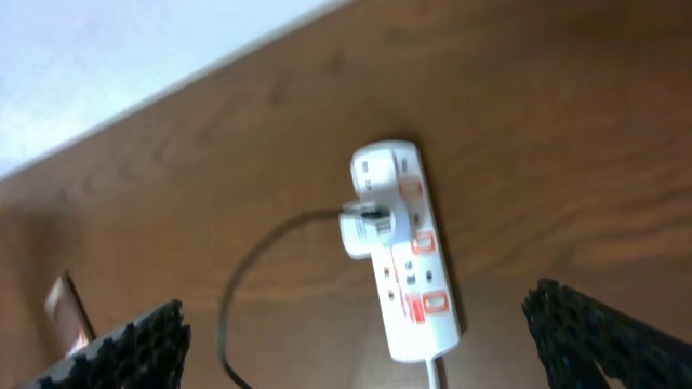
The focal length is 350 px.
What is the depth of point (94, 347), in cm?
7.1
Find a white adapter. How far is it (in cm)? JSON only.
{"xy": [390, 233], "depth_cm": 30.8}
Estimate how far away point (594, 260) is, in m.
0.288
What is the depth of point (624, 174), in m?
0.286
